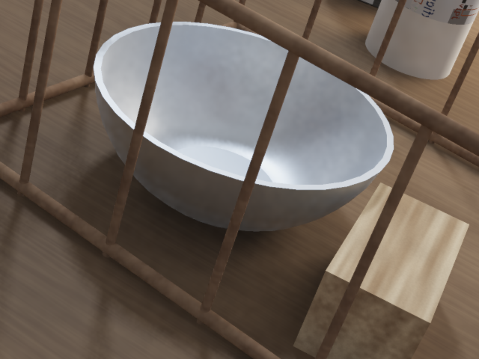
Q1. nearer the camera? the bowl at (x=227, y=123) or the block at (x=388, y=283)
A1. The block

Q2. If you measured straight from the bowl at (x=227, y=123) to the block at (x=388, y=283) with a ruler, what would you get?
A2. 14.9 centimeters

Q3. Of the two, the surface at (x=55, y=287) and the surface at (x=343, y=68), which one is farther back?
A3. The surface at (x=55, y=287)

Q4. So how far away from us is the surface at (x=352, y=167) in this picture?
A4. 41.0 centimeters

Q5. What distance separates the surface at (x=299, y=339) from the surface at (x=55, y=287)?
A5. 9.3 centimeters

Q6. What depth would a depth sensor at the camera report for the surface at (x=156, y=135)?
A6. 42.5 centimeters

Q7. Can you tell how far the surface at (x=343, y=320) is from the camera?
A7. 30.1 centimeters

